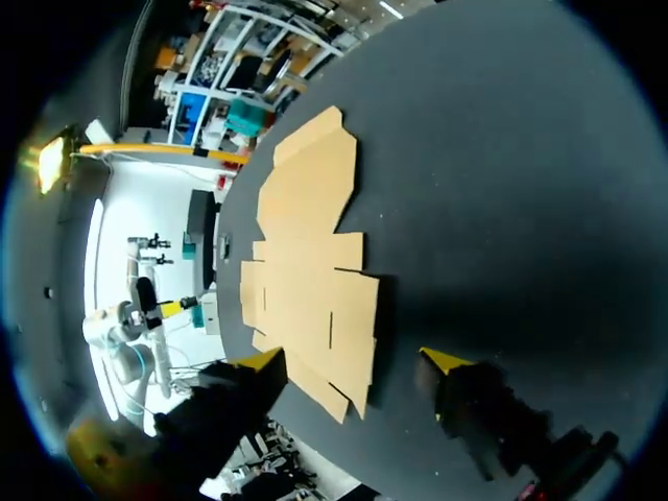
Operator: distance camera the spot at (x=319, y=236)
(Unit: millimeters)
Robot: 256mm
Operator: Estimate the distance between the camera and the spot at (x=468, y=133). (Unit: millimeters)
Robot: 132mm
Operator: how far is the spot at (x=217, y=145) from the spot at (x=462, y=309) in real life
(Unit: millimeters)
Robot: 3693mm
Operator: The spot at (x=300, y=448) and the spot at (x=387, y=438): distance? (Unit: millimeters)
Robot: 2565mm
